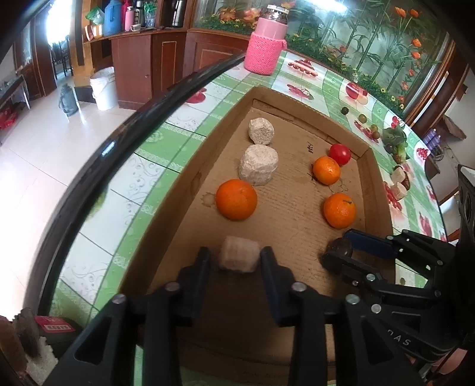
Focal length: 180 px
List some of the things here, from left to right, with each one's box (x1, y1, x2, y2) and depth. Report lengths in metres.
white plastic bucket: [90, 67, 118, 111], 0.987 m
shallow cardboard box: [120, 87, 392, 385], 0.103 m
orange fruit: [215, 179, 257, 220], 0.130 m
orange fruit: [313, 156, 341, 185], 0.172 m
orange fruit: [323, 193, 356, 229], 0.145 m
red cherry tomato: [329, 143, 351, 166], 0.202 m

